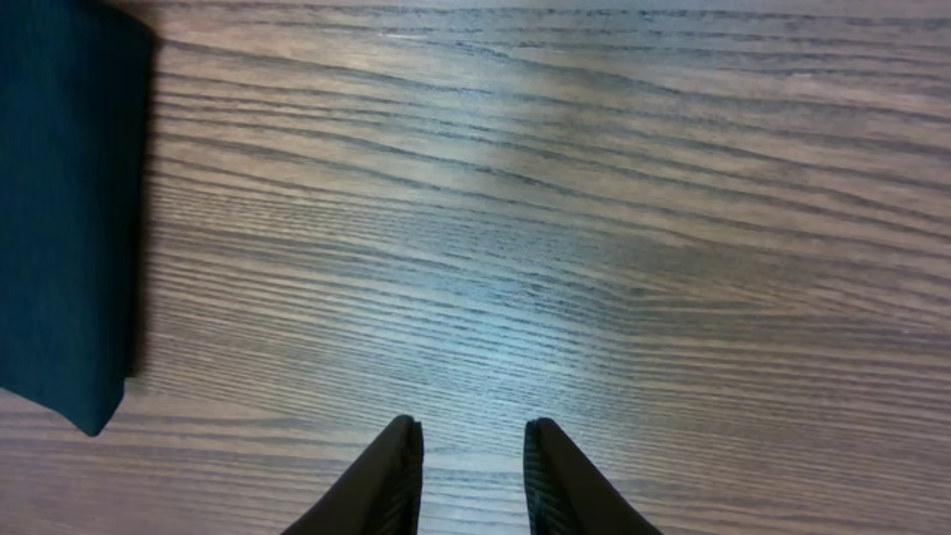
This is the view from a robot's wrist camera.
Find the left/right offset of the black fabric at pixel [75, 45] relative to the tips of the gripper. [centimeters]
13 cm to the left.

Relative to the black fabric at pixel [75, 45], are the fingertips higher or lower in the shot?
Lower.

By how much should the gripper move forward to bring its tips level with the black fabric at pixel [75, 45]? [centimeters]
9 cm.

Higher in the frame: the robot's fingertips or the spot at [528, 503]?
The robot's fingertips.

